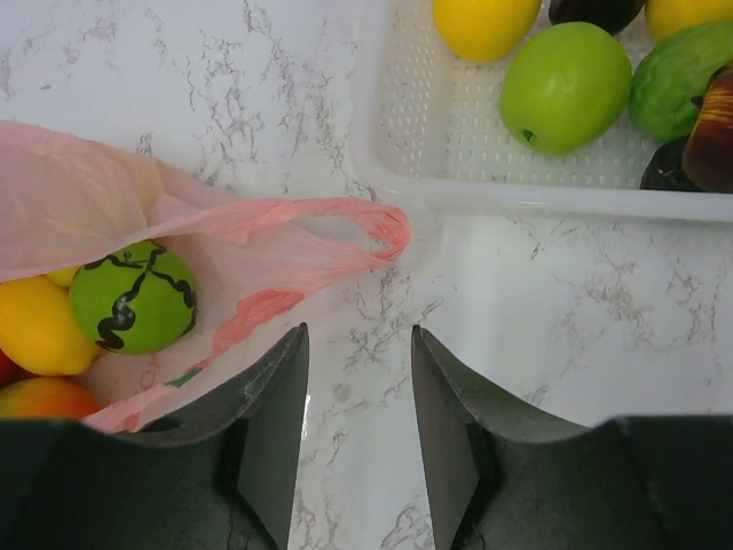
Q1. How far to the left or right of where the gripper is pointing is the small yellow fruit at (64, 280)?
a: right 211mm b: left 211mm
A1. b

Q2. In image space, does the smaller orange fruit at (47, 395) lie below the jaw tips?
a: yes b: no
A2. a

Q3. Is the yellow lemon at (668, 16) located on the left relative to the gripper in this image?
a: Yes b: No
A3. b

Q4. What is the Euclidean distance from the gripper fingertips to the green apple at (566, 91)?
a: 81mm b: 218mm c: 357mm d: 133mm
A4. b

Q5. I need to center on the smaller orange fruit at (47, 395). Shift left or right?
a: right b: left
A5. b

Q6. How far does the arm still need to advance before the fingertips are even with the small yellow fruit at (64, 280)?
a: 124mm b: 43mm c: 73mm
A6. a

